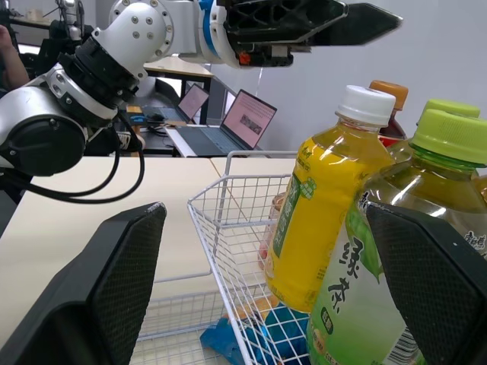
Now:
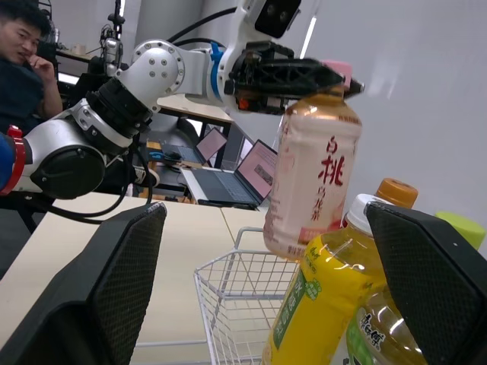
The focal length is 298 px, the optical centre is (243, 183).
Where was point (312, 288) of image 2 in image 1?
[307, 187]
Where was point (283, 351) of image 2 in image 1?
[284, 257]
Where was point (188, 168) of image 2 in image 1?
[172, 127]
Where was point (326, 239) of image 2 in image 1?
[318, 138]
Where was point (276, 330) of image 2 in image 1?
[275, 240]
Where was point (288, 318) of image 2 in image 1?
[285, 225]
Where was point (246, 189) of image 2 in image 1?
[234, 142]
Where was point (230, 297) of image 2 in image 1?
[228, 226]
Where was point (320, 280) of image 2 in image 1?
[315, 178]
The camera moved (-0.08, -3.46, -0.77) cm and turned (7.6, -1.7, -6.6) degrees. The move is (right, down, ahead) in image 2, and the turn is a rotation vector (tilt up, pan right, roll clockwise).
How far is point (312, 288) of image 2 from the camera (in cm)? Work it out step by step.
In image 1: (307, 187)
Lens distortion: small
With the camera's turn undone = (307, 187) rotated by (-7.6, 1.7, 6.6) degrees = (314, 235)
Shift in y = 235 - 288 = -53 px
Pixels from centre = 235 - 183 = 52 px
Depth = (focal length × move down - pixels from centre × move ahead) / shift = (298 × (-3.46) - 52 × (-0.77)) / (-53) = (-1031.08 - (-40.04)) / (-53) = -991.04 / (-53) = 18.7 cm
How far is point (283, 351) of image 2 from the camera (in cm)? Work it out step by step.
In image 1: (284, 257)
Lens distortion: small
With the camera's turn undone = (284, 257) rotated by (-7.6, 1.7, 6.6) degrees = (284, 306)
Shift in y = 306 - 351 = -45 px
Pixels from centre = 306 - 183 = 123 px
Depth = (focal length × move down - pixels from centre × move ahead) / shift = (298 × (-3.46) - 123 × (-0.77)) / (-45) = (-1031.08 - (-94.71)) / (-45) = -936.37 / (-45) = 20.8 cm
